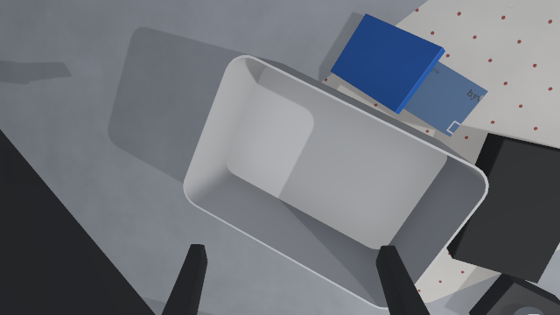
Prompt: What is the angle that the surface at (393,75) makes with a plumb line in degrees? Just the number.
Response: 59

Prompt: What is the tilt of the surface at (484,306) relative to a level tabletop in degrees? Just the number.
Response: 90

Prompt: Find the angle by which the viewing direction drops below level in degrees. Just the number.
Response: 70

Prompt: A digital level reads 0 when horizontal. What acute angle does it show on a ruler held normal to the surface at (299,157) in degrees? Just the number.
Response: 90

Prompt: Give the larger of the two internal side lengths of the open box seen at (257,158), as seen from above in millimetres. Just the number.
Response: 212

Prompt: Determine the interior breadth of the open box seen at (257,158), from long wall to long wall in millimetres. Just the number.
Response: 139

